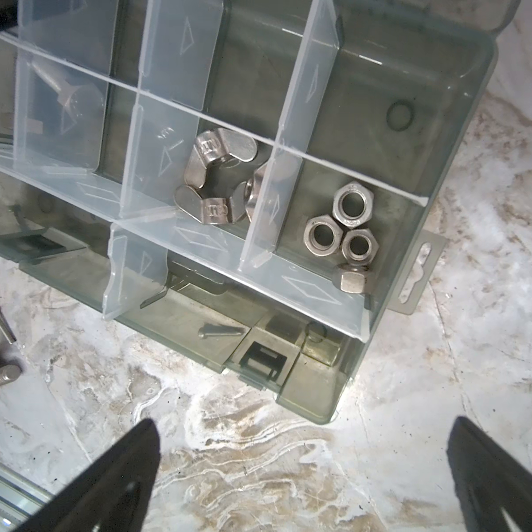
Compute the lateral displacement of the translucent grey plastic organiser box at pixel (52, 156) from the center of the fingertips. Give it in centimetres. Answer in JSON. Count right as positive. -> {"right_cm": -15.7}
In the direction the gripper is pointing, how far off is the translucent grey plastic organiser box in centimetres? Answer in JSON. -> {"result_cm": 13.7}
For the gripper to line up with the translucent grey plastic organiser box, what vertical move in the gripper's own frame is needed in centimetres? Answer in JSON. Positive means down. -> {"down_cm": -6.0}
